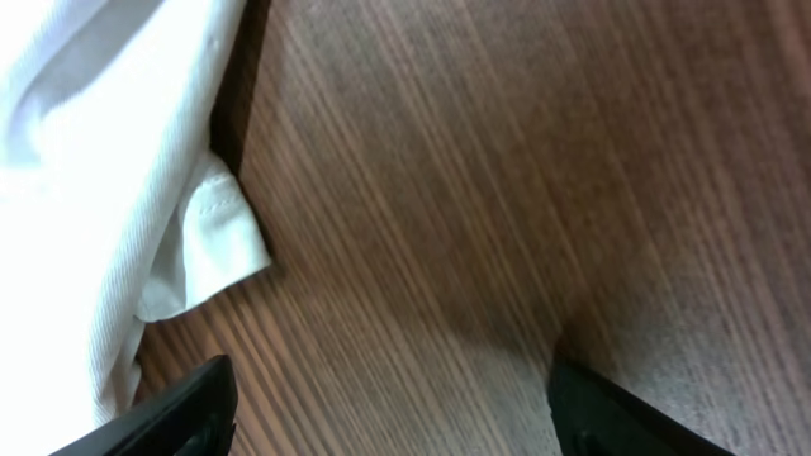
The axial distance from the jaws to the cloth at (x=131, y=238) is 13mm.
The left/right displacement of the cloth at (x=131, y=238) relative to the tool tip is 63mm left.
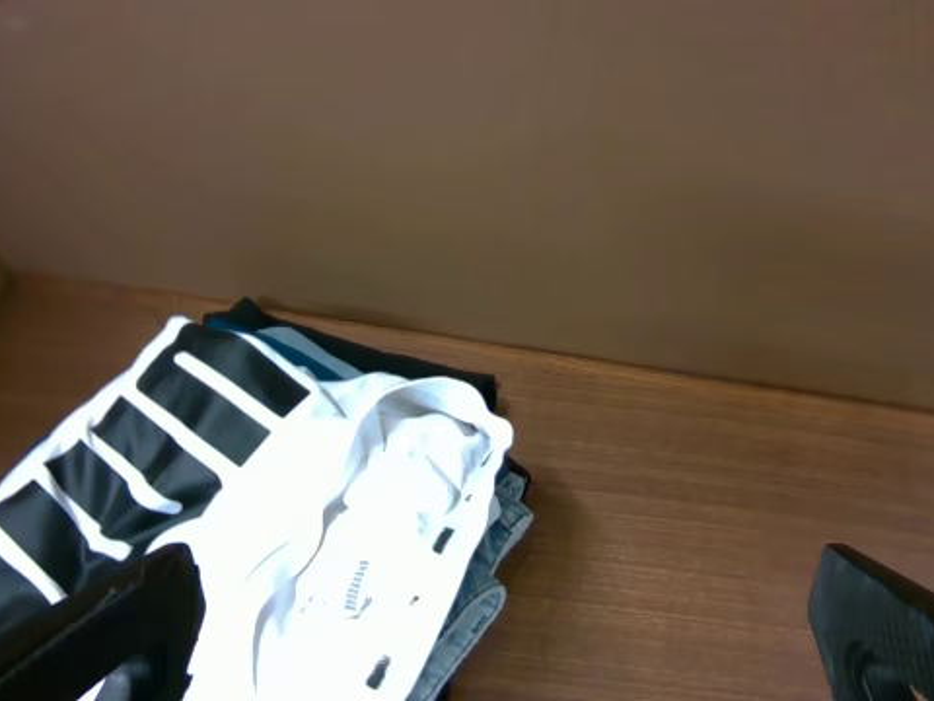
The axial distance from the jaws to the cloth at (x=261, y=448) is 180mm.
The left/right displacement of the cloth at (x=261, y=448) relative to the tool tip is 119mm left.
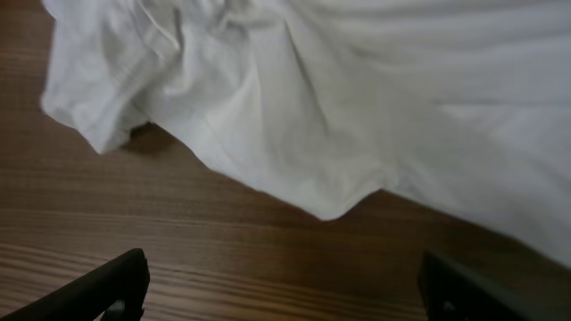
The axial distance from the jaws to the cloth at (x=335, y=99) is 117mm.
The left/right displacement of the cloth at (x=335, y=99) relative to the tool tip is 33mm right.
